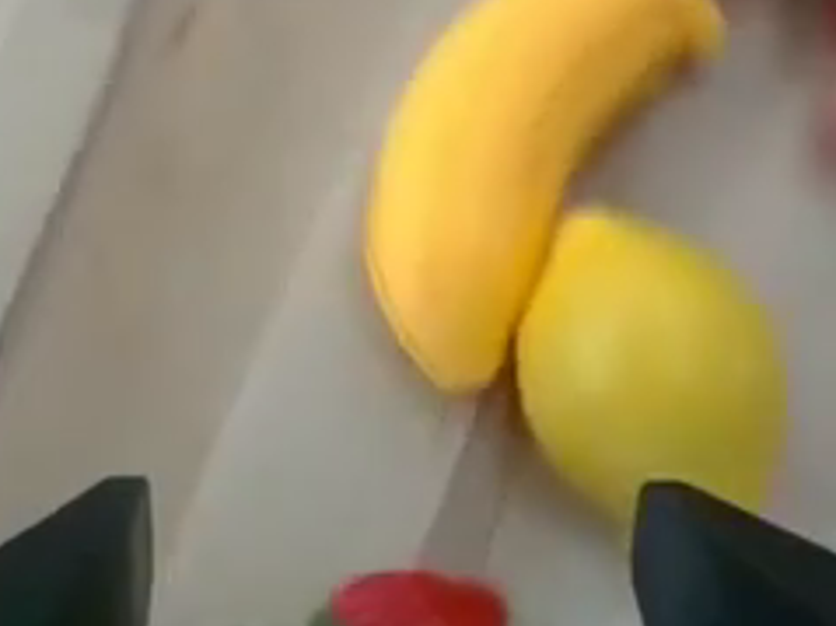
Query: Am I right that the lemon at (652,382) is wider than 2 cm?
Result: yes
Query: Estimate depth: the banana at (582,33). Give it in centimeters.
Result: The camera is 21.0 cm from the banana at (582,33).
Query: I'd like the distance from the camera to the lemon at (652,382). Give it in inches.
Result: Estimated at 7.2 in.
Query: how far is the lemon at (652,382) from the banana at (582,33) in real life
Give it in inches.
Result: Somewhere around 2.7 in.
